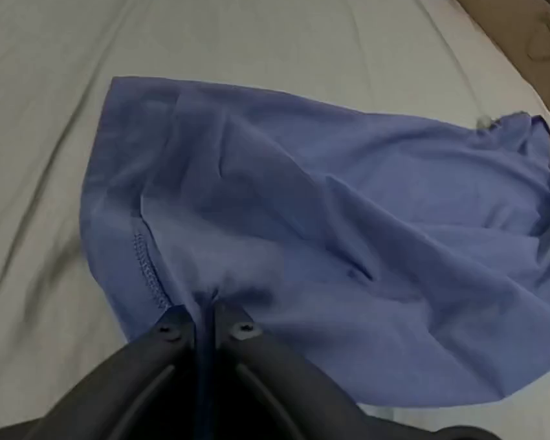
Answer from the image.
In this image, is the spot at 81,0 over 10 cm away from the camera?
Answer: yes
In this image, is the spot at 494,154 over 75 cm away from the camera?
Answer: no
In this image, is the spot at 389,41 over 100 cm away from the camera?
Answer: no
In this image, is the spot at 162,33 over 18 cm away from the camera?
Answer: yes
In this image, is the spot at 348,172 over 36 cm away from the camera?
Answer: no
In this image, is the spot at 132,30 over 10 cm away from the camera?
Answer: yes
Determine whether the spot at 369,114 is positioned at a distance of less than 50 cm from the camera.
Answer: yes
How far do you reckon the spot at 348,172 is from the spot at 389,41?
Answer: approximately 33.6 cm
